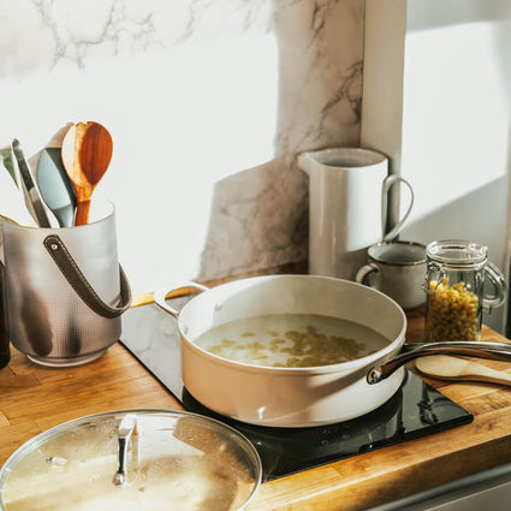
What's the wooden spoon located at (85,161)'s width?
About 0.06 metres.
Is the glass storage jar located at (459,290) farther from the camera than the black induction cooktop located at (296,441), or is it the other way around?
The glass storage jar.
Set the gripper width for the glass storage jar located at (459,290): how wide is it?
About 0.11 metres.
